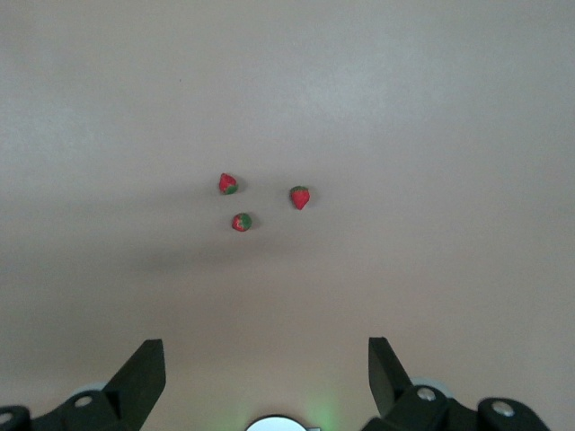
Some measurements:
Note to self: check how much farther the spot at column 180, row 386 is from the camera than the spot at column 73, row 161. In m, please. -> around 0.108 meters
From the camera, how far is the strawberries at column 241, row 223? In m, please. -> around 0.601 meters
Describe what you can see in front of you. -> A few small red strawberries with green tops lie close together on a plain, pale, slightly shiny surface. Black gripper fingers reach in from the lower corners, and a white rounded object shows at the bottom edge between them. The rest of the surface looks empty.
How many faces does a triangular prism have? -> Five faces
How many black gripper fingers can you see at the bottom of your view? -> Two
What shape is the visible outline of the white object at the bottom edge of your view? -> A rounded dome
